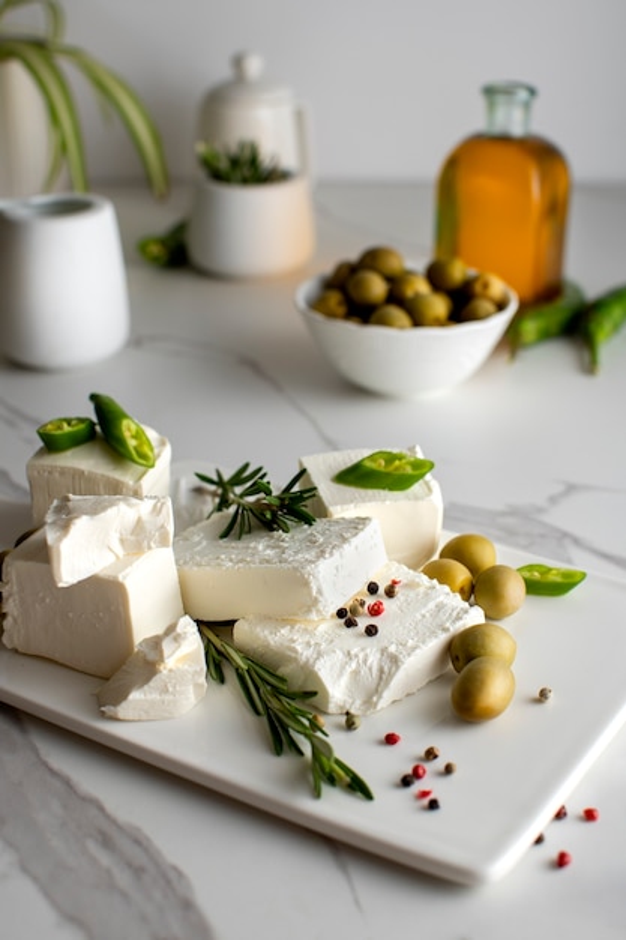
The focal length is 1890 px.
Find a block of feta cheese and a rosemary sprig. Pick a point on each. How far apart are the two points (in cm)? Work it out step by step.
Block of feta cheese: at (362, 649), depth ~ 68.8 cm
Rosemary sprig: at (281, 714), depth ~ 67.7 cm
Difference across the image ~ 3.7 cm
Depth difference = 68.8 - 67.7 = 1.1 cm
Straight-line distance = sqrt(difference across the image**2 + depth difference**2) = sqrt(3.7**2 + 1.1**2) = 3.9 cm
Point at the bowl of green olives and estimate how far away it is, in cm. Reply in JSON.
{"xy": [406, 322], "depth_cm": 90.0}
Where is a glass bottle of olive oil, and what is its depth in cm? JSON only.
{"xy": [506, 198], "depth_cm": 97.9}
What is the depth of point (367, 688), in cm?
68.6
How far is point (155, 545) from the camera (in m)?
0.69
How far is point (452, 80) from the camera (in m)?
1.18
